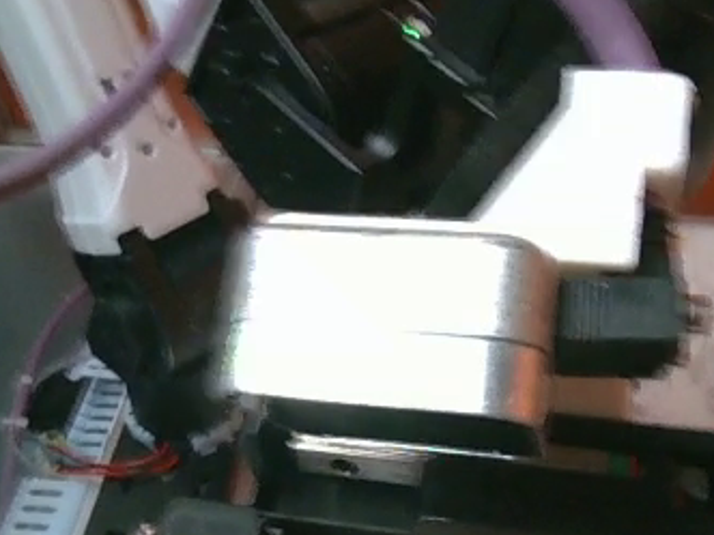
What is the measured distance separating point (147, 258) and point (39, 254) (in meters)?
0.28

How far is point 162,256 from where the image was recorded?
39.3 centimetres

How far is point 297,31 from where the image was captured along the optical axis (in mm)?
213

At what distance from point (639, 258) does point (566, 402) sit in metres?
0.05

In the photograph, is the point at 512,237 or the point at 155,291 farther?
the point at 155,291

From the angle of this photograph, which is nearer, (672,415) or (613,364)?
(613,364)

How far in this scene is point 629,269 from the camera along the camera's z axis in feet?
0.35

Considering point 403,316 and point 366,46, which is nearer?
point 403,316

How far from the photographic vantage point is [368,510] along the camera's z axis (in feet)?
0.50

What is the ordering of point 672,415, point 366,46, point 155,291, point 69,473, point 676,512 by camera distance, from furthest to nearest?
point 672,415, point 69,473, point 155,291, point 366,46, point 676,512

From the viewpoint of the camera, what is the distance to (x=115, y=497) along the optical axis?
17.60 inches

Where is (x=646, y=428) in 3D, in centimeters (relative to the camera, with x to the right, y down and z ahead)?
(5.4, 3.0, 15.1)

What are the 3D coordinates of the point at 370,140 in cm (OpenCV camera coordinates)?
(0.4, -3.2, 21.9)

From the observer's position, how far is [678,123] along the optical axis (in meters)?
0.11

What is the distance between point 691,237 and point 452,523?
1.893 feet

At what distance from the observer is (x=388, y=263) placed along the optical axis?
0.10m

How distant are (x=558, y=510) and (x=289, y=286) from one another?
0.07 m

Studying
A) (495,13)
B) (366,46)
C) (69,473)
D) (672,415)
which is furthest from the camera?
(672,415)

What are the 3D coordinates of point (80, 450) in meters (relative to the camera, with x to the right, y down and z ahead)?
(-0.159, 0.105, 0.480)

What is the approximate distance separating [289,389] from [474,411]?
2.2 cm

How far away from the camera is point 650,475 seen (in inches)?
5.74

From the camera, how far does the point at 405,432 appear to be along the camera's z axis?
0.355 ft

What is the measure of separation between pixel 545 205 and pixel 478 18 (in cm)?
7.4
